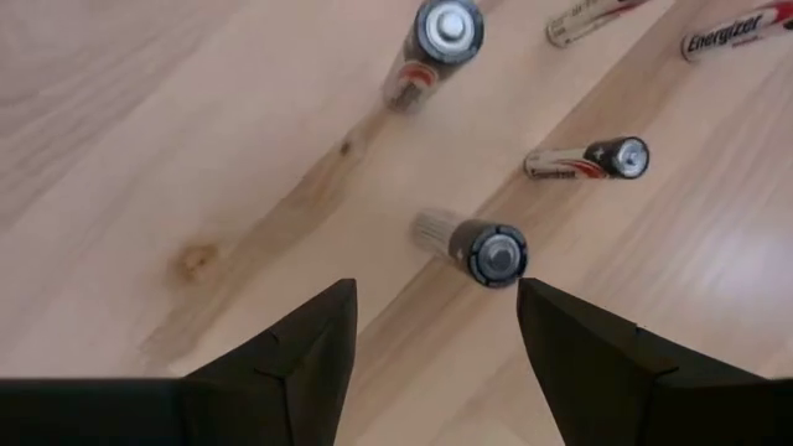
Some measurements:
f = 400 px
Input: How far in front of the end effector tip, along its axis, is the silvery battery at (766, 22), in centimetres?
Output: 3.3 cm
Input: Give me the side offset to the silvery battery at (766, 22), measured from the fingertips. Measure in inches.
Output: right: 3.8 in
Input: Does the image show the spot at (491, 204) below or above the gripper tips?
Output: above
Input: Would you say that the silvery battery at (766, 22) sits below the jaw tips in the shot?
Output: no
